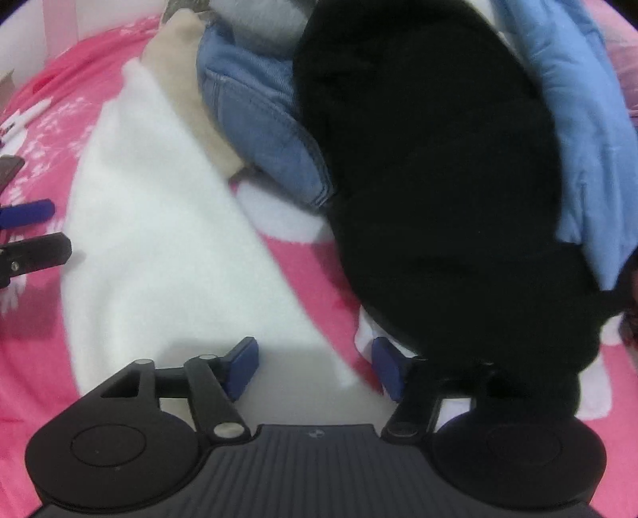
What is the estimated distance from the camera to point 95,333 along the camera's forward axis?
5.57 inches

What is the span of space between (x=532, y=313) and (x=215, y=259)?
0.195m

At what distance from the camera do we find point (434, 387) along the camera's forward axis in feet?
0.234

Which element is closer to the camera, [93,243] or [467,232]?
[467,232]

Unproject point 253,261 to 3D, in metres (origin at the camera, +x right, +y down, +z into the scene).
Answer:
(-0.040, -0.007, 0.183)

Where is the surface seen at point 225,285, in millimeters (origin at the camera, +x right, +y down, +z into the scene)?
(-55, 8, 174)

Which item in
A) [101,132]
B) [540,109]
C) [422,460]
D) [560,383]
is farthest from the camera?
[101,132]

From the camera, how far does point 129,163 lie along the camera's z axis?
178mm

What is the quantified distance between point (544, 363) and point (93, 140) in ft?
1.278

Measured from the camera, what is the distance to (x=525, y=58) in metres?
0.093

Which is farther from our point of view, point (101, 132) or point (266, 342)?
point (101, 132)

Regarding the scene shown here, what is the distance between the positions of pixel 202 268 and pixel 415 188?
0.426ft

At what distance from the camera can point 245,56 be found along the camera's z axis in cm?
14.2

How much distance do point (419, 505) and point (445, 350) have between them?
11.6 centimetres

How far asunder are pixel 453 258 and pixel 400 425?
0.324 ft

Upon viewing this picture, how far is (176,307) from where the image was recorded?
16.1cm

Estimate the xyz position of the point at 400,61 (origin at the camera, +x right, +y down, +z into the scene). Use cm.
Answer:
(3.8, -9.7, 10.8)

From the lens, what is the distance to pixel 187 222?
18.2cm

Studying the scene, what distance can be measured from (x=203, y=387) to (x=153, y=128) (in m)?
0.199

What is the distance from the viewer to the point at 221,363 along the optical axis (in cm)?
9.1

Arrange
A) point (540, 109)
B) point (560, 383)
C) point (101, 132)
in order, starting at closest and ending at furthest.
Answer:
1. point (540, 109)
2. point (560, 383)
3. point (101, 132)

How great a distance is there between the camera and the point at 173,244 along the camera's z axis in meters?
0.176

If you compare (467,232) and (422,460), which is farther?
(467,232)
